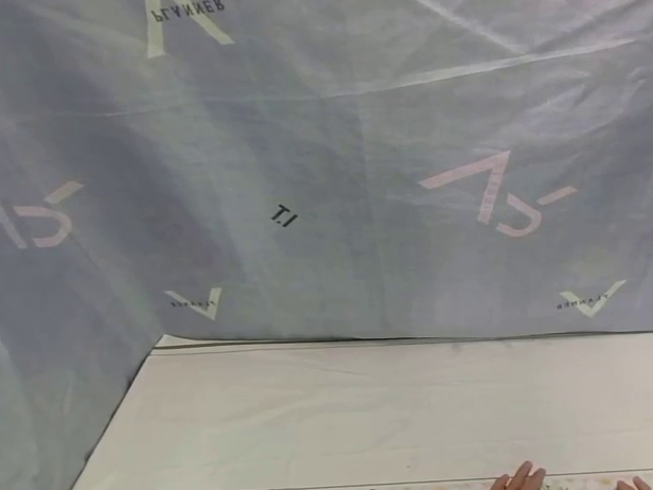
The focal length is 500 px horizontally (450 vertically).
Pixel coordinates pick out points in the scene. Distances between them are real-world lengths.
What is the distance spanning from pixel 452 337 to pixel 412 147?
42.4cm

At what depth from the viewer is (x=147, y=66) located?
587 millimetres

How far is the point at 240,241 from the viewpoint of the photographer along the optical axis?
740 millimetres

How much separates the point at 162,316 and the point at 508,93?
2.264ft

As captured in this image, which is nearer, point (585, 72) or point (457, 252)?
point (585, 72)

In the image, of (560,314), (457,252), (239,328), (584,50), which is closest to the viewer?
(584,50)

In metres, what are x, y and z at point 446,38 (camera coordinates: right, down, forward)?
(0.115, -0.222, 0.482)

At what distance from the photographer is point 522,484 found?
58.0cm

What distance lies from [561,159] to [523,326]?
0.37 m

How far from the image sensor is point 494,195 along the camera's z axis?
1.958ft

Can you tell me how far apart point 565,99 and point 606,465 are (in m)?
0.55

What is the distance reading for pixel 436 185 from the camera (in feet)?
1.98

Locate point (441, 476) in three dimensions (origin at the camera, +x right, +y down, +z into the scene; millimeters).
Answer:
(156, 358, 667)

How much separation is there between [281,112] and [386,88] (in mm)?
124

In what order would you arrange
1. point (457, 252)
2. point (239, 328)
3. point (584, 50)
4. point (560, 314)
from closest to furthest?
point (584, 50)
point (457, 252)
point (560, 314)
point (239, 328)

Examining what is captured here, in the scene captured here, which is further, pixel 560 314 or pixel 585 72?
pixel 560 314

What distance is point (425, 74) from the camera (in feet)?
1.67

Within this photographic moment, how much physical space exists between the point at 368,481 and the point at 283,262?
36.3 centimetres

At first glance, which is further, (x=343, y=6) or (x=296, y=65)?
(x=296, y=65)

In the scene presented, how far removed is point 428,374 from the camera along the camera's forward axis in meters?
0.82

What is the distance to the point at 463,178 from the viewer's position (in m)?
0.59

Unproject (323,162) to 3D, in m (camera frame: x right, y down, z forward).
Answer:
(-0.002, -0.108, 0.616)

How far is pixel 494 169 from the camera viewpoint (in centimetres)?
57.3
